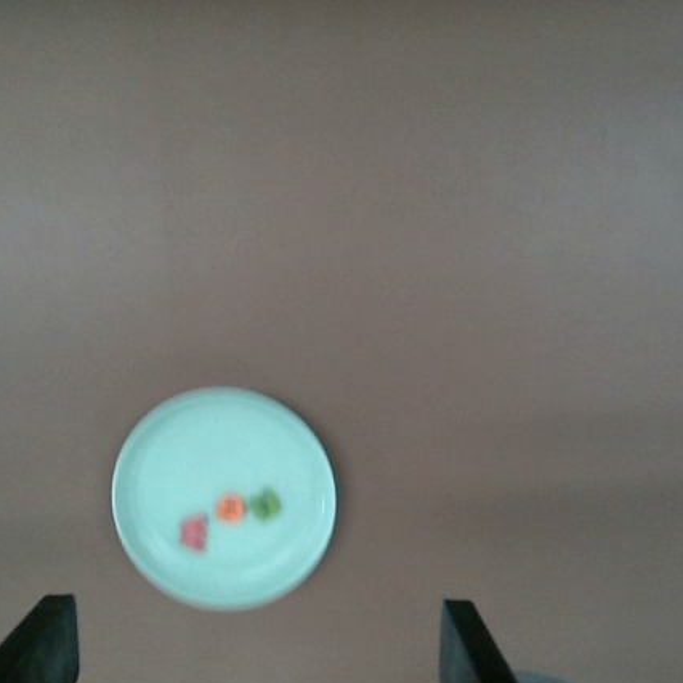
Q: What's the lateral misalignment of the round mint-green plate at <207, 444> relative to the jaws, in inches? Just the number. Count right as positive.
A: -3
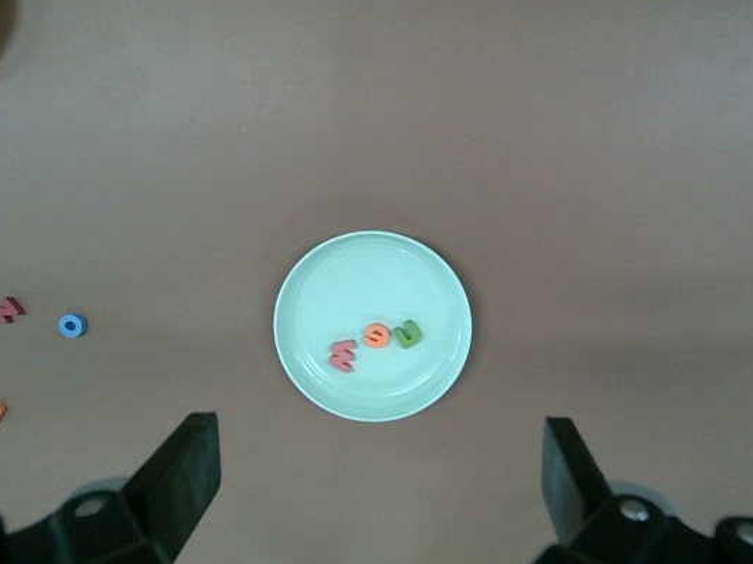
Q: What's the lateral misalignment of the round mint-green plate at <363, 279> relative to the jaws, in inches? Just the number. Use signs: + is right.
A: -2
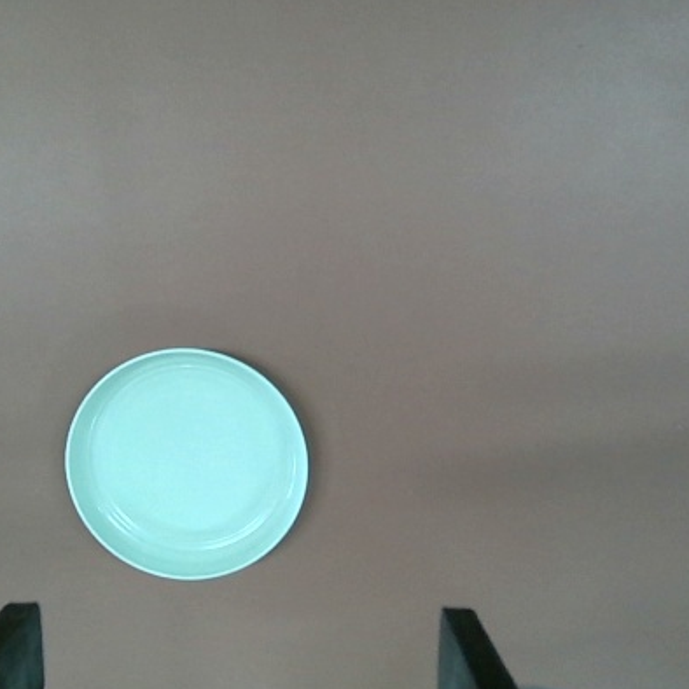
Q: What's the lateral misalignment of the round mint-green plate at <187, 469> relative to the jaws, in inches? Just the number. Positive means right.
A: -3
